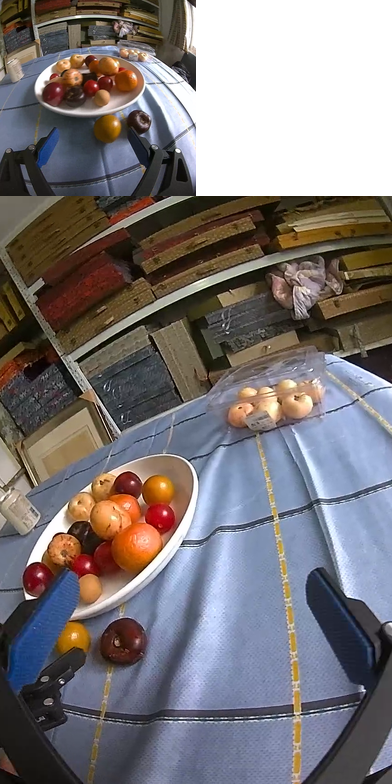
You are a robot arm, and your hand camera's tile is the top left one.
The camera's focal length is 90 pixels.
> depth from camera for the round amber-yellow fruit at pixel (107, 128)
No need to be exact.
5 in
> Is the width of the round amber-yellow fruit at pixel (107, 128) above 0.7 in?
Yes
